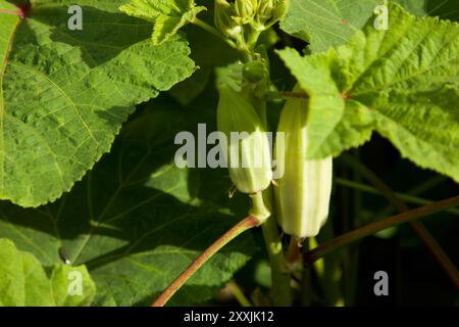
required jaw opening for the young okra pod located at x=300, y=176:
3cm.
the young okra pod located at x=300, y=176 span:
8cm.
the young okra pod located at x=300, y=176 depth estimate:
65cm.
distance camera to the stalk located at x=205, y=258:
66cm.
